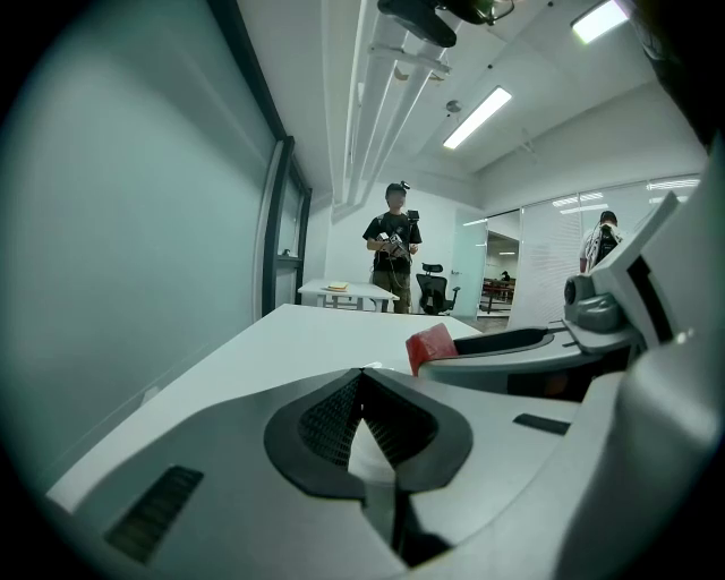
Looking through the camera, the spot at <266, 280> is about 1.03 m away.
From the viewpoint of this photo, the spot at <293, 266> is 1.85 m away.
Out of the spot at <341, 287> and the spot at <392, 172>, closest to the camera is the spot at <341, 287>.
